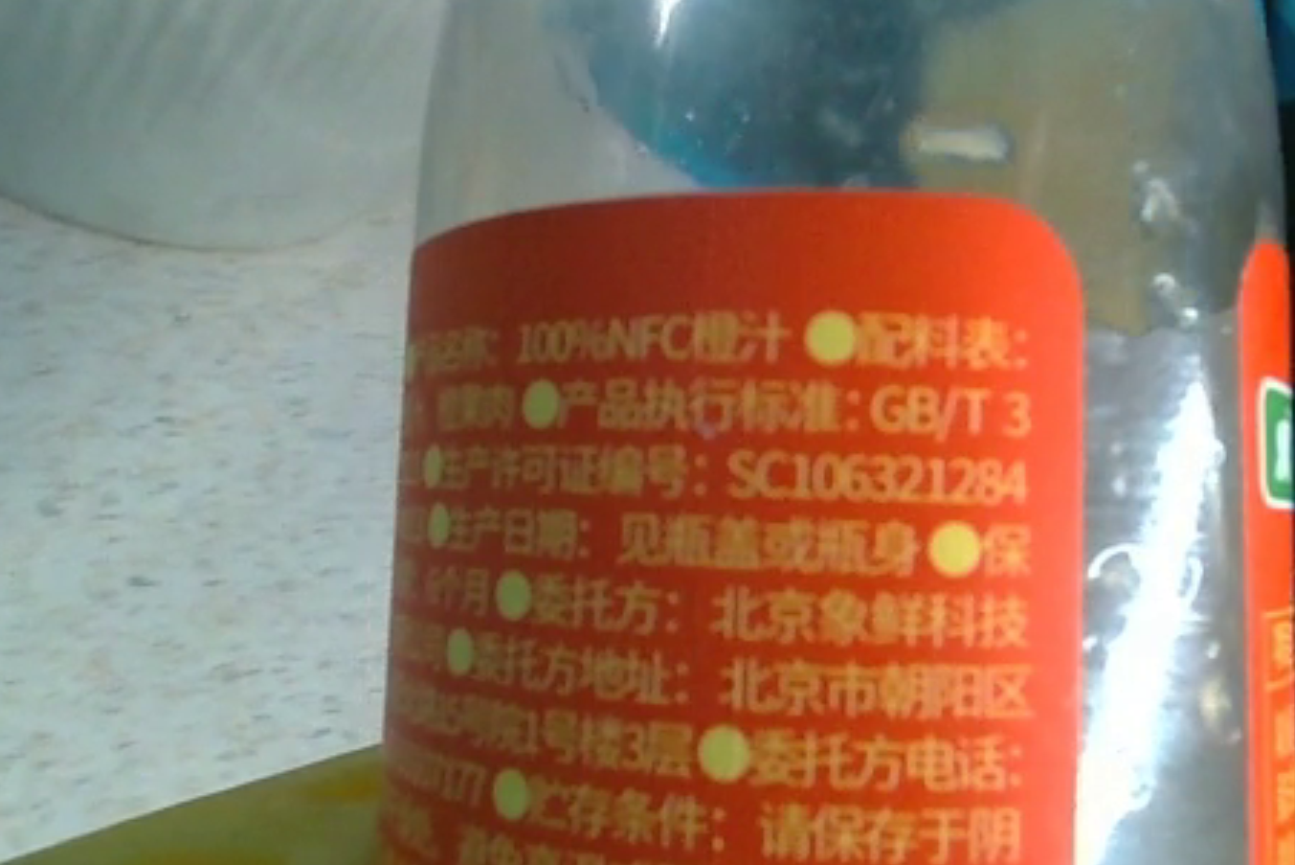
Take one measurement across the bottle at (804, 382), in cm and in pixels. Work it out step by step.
Actual span ≈ 4.8 cm
Edges: (409, 382), (1284, 382)
Span in pixels = 1284 - 409 = 875 px
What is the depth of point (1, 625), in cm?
29.3
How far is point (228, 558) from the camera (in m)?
0.34
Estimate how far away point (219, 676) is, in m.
0.32
